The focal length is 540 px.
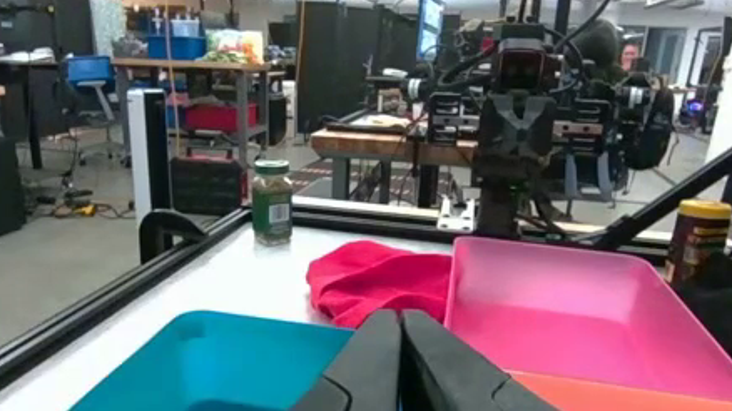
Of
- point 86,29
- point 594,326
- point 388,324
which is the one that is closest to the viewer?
point 388,324

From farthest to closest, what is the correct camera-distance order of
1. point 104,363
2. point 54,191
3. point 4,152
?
point 54,191 → point 4,152 → point 104,363

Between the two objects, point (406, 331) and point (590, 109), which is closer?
point (406, 331)

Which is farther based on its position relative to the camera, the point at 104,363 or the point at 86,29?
the point at 86,29

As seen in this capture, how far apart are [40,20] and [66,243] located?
7.256ft

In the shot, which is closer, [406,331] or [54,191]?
[406,331]

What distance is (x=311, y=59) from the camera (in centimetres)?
367.7

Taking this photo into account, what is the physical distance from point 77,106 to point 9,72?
639 mm

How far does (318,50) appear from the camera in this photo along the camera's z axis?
3642 millimetres

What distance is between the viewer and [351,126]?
2105 millimetres

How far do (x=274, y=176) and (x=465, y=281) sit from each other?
293 millimetres

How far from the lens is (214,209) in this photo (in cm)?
361.9

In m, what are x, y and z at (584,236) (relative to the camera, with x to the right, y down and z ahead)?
(0.299, 0.043, 0.749)

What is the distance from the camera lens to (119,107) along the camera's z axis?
444.3 centimetres

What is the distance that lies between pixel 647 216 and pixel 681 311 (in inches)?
12.47

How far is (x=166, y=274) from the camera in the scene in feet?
1.976

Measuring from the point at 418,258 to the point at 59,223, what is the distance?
138.39 inches

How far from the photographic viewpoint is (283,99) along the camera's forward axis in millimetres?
4644

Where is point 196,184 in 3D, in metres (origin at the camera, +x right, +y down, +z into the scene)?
(-1.104, -0.132, 3.513)

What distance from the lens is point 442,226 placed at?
78.4 cm

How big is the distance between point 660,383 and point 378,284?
25.4 centimetres

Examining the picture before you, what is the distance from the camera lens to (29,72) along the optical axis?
12.805ft

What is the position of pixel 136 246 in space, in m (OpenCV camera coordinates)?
(-1.340, 0.240, 3.109)
